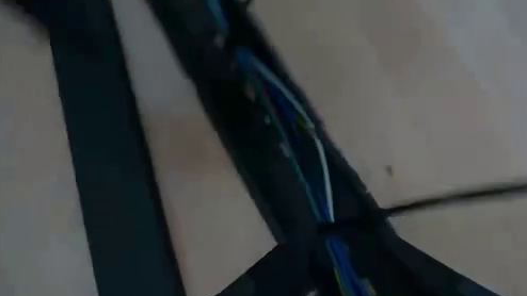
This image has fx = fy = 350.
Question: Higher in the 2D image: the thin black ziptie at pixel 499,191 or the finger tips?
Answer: The thin black ziptie at pixel 499,191

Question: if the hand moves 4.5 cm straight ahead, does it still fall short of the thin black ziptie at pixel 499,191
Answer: Yes

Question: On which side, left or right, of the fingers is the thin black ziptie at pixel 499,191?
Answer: right

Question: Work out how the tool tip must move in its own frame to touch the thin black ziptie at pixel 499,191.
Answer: 10.6 cm right, 2.1 cm down and 10.3 cm forward

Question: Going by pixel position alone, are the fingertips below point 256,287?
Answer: No

